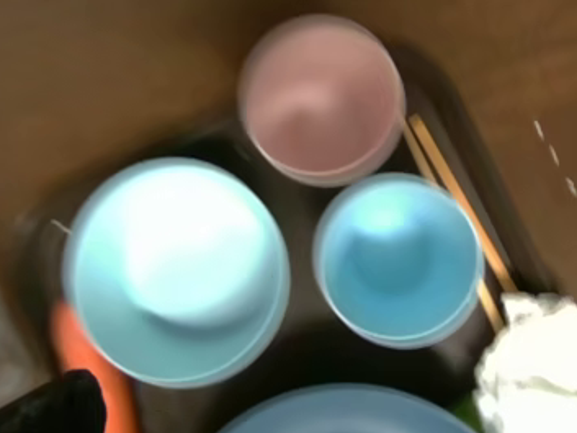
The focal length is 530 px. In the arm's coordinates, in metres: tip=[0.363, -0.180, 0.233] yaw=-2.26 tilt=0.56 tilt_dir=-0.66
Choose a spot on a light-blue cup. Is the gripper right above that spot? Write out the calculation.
Light-blue cup: pixel (396, 255)
Spot straight below the gripper: (358, 311)
Error right in the picture ≈ 0.020 m
Error up in the picture ≈ 0.027 m
Picture right, in the arm's axes = (cos(yaw), sin(yaw)) = (cos(-2.26), sin(-2.26)) = (-0.636, -0.772)
Picture up, in the arm's axes = (-sin(yaw), cos(yaw)) = (0.772, -0.636)
Move = error right × picture right + error up × picture up = 0.020 × (-0.636, -0.772) + 0.027 × (0.772, -0.636) = (0.008, -0.033) m
New position = tip + move = (0.363, -0.180) + (0.008, -0.033) = (0.371, -0.213) m
Length of the move = √(0.008² + (-0.033)²) = 0.034 m
Lined up (within 0.02 m)? 0.034 ≥ 0.02, so no
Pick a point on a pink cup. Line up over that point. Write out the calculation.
Pink cup: pixel (321, 85)
Spot straight below the gripper: (358, 311)
Error right in the picture ≈ -0.020 m
Error up in the picture ≈ 0.111 m
Picture right, in the arm's axes = (cos(yaw), sin(yaw)) = (cos(-2.26), sin(-2.26)) = (-0.636, -0.772)
Picture up, in the arm's axes = (-sin(yaw), cos(yaw)) = (0.772, -0.636)
Move = error right × picture right + error up × picture up = -0.020 × (-0.636, -0.772) + 0.111 × (0.772, -0.636) = (0.098, -0.055) m
New position = tip + move = (0.363, -0.180) + (0.098, -0.055) = (0.461, -0.235) m
Length of the move = √(0.098² + (-0.055)²) = 0.112 m
Lined up already (within 0.02 m)? 0.112 ≥ 0.02, so no
